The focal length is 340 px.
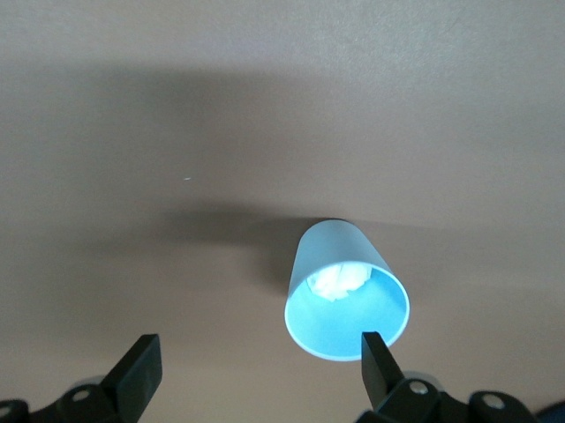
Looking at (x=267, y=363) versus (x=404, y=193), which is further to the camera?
(x=267, y=363)

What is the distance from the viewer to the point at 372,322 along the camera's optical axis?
0.776 ft

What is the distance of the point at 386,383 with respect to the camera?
113 millimetres

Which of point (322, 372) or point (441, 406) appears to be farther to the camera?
point (322, 372)

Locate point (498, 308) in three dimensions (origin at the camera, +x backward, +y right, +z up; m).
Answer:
(-0.300, 0.189, -0.085)

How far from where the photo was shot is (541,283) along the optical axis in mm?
288

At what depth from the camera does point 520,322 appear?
0.306m

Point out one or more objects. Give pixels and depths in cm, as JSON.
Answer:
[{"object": "cup", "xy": [346, 295], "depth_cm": 26.7}]

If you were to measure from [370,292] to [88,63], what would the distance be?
0.823ft

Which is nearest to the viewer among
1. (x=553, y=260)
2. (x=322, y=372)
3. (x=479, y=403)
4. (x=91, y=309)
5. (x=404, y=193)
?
(x=479, y=403)

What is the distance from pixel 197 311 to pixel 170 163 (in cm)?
13.7

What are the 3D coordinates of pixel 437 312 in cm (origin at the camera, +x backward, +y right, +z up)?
(-30.2, 13.6, -8.9)

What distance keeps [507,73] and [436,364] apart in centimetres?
26.2

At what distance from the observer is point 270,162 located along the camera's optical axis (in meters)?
0.248

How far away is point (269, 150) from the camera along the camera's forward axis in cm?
24.5

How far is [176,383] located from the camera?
34.4 centimetres

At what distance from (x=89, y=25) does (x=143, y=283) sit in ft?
0.646

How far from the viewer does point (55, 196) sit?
0.261m
